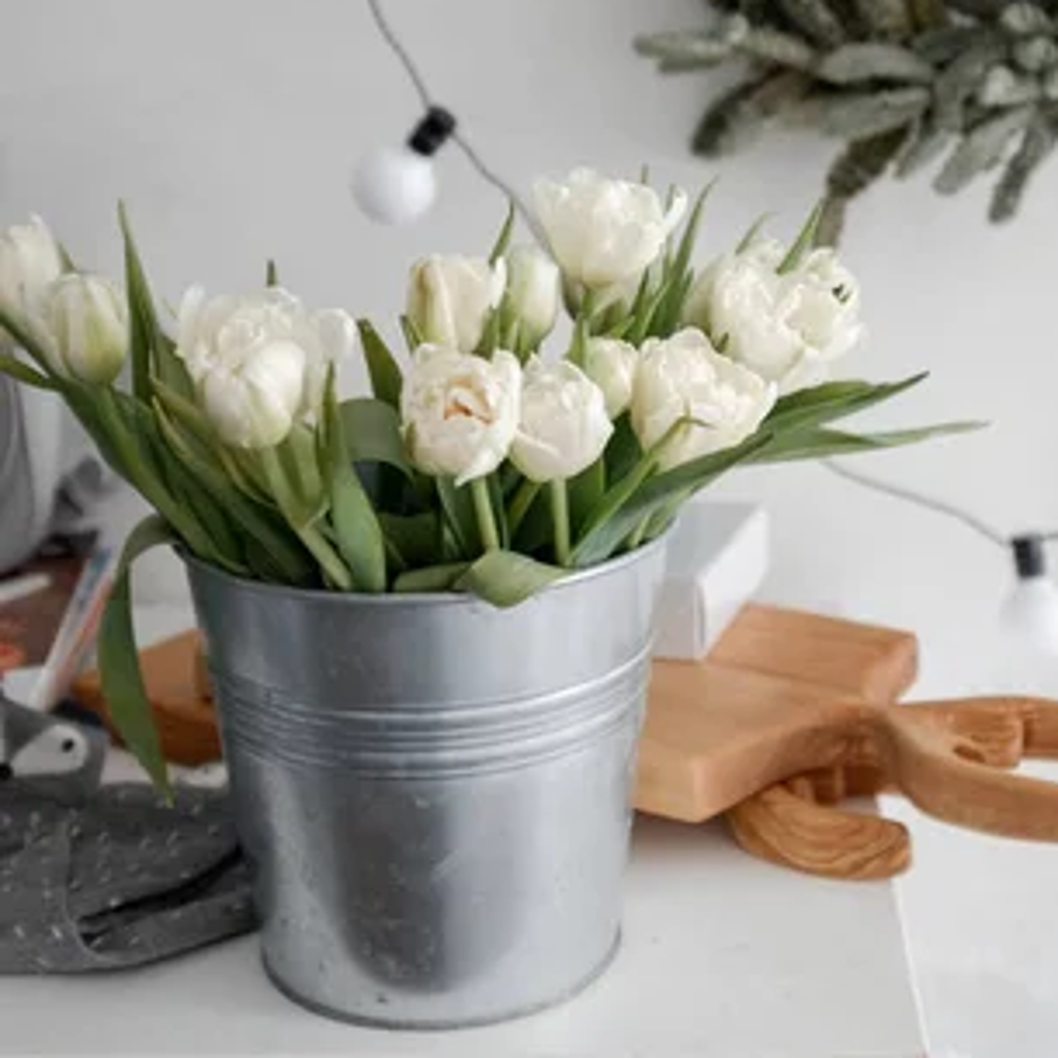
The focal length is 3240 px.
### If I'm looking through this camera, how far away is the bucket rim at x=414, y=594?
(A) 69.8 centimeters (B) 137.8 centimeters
B

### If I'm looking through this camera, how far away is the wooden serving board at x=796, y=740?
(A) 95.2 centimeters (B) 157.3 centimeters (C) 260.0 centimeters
B

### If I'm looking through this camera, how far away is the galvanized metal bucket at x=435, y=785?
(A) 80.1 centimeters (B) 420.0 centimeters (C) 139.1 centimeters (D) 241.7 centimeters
C

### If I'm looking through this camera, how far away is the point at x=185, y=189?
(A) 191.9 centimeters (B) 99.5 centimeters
A

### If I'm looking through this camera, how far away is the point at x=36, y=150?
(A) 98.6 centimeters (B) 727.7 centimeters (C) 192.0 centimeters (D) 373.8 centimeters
C

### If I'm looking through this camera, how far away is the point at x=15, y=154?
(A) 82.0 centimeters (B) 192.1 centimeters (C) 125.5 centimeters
B

